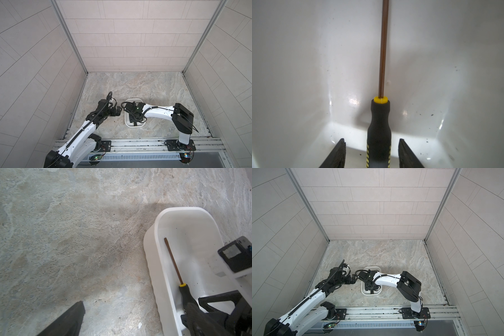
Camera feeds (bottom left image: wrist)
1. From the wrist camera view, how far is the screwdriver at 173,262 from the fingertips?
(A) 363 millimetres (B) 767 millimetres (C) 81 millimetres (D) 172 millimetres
D
